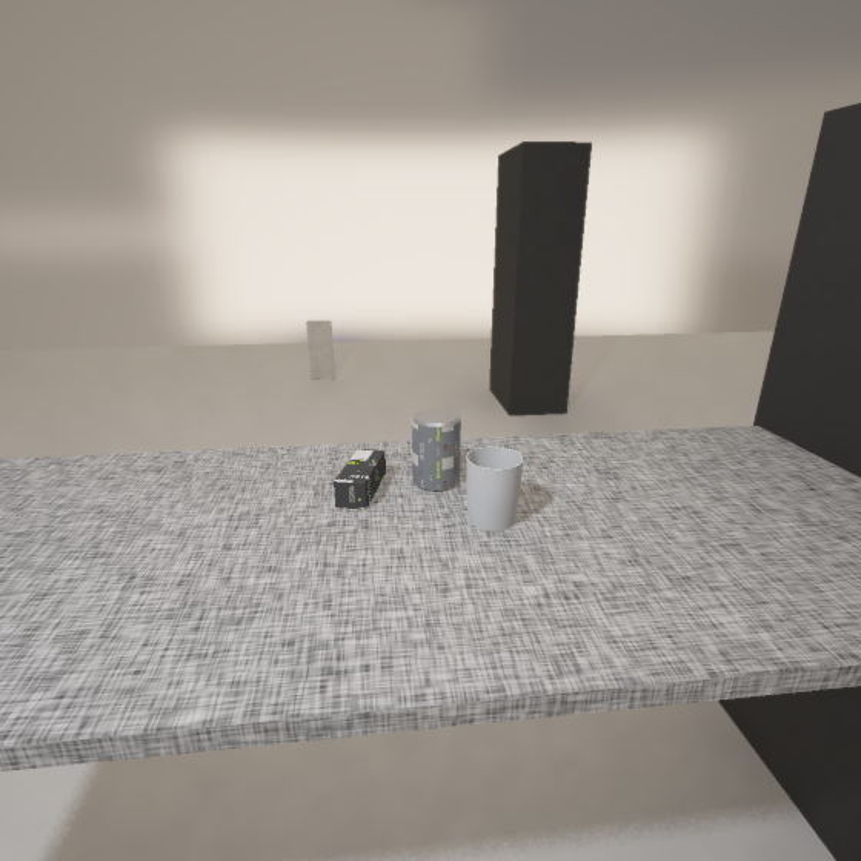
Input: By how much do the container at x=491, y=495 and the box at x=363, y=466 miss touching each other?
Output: 14 centimetres
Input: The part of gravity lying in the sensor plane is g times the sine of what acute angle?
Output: 69°
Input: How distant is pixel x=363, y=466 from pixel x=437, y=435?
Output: 12 centimetres
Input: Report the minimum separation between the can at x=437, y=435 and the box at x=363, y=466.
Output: 5 centimetres
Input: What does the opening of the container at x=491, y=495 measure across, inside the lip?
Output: 7 centimetres
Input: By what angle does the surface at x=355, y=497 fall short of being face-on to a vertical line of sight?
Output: 90°
